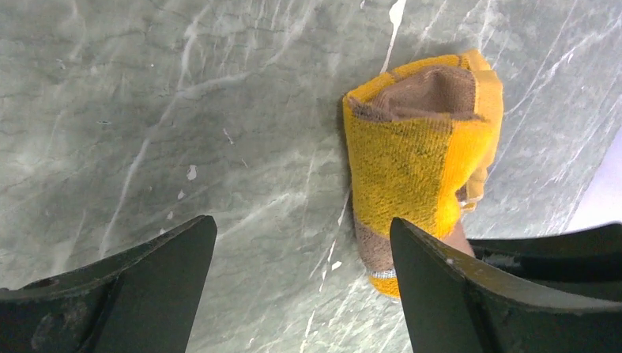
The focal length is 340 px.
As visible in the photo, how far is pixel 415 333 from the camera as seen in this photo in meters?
0.11

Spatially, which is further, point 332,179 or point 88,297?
point 332,179

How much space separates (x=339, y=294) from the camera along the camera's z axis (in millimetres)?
254

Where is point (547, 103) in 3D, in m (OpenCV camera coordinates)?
(0.242, -0.075, 0.345)

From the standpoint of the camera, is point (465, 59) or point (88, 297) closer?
point (88, 297)

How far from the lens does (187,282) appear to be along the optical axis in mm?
121

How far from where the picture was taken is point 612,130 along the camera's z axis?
0.54 m

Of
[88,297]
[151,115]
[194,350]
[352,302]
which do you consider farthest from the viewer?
[352,302]

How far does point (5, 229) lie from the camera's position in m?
0.12

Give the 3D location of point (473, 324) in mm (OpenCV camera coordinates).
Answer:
(35, 32, 72)

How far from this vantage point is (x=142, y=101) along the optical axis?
0.13 m

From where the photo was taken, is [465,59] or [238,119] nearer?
[238,119]

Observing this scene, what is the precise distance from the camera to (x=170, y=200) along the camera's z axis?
0.15 meters

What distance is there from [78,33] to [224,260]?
0.12 meters

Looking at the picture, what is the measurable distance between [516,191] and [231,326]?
0.35 meters

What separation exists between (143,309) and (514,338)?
8.6cm

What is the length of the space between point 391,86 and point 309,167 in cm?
6.2

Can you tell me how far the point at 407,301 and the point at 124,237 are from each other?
0.383ft

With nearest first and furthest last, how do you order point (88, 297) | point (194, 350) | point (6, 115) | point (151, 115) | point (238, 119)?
point (88, 297), point (6, 115), point (151, 115), point (238, 119), point (194, 350)

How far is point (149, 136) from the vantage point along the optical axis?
13.4 cm

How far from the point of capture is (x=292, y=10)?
14.8 centimetres

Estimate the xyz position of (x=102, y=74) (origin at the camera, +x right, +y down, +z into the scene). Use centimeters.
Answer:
(-7.1, -3.5, 11.7)

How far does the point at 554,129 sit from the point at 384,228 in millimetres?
316
